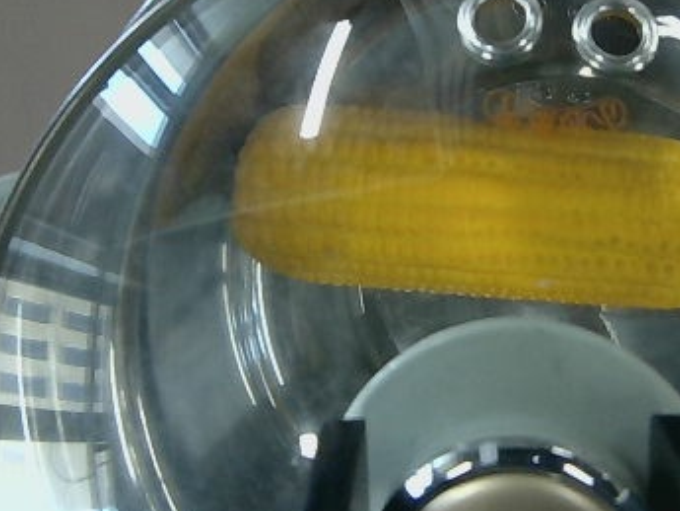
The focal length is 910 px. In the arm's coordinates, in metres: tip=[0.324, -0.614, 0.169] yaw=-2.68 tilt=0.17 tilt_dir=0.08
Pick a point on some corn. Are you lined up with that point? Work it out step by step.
Corn: at (397, 198)
Going straight down, the gripper lands at: (507, 467)
Offset right in the image ≈ -0.033 m
Offset up in the image ≈ 0.040 m
Image right, in the arm's axes = (cos(yaw), sin(yaw)) = (cos(-2.68), sin(-2.68)) = (-0.895, -0.445)
Image up, in the arm's axes = (-sin(yaw), cos(yaw)) = (0.445, -0.895)
Move = offset right * image right + offset up * image up = -0.033 * (-0.895, -0.445) + 0.040 * (0.445, -0.895) = (0.047, -0.021) m
New position = tip + move = (0.324, -0.614) + (0.047, -0.021) = (0.371, -0.635) m
Length of the move = sqrt(0.047^2 + (-0.021)^2) = 0.051 m
Lined up (within 0.02 m)? 0.051 >= 0.02, so no
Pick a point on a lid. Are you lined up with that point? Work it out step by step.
Lid: at (633, 111)
Going straight down, the gripper lands at: (507, 467)
Offset right in the image ≈ 0.027 m
Offset up in the image ≈ 0.060 m
Image right, in the arm's axes = (cos(yaw), sin(yaw)) = (cos(-2.68), sin(-2.68)) = (-0.895, -0.445)
Image up, in the arm's axes = (-sin(yaw), cos(yaw)) = (0.445, -0.895)
Move = offset right * image right + offset up * image up = 0.027 * (-0.895, -0.445) + 0.060 * (0.445, -0.895) = (0.003, -0.066) m
New position = tip + move = (0.324, -0.614) + (0.003, -0.066) = (0.327, -0.680) m
Length of the move = sqrt(0.003^2 + (-0.066)^2) = 0.066 m
Lined up (within 0.02 m)? 0.066 >= 0.02, so no
